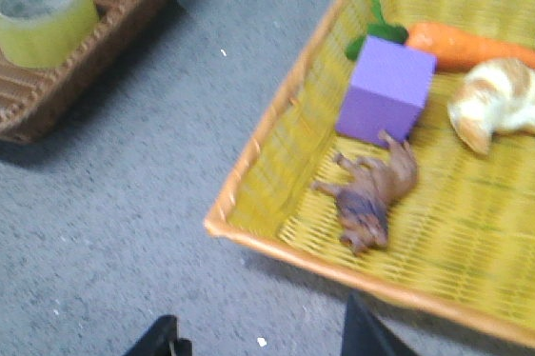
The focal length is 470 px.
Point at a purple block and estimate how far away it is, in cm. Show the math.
Position in the image: (386, 94)
Edge pixels: (350, 82), (423, 107)
Apparent size = √((423 − 350)² + (107 − 82)²) = 77 px
Physical size ≈ 5.9 cm
Distance = focal length × physical size / apparent size = 470 × 5.9 / 77 = 36.0 cm
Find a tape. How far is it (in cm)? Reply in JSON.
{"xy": [35, 32], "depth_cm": 46.1}
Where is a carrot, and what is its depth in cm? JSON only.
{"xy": [459, 49], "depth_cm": 43.0}
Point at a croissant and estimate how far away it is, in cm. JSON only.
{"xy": [503, 97], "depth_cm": 38.2}
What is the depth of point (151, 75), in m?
0.501
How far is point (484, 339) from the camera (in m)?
0.328
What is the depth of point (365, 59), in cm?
38.2
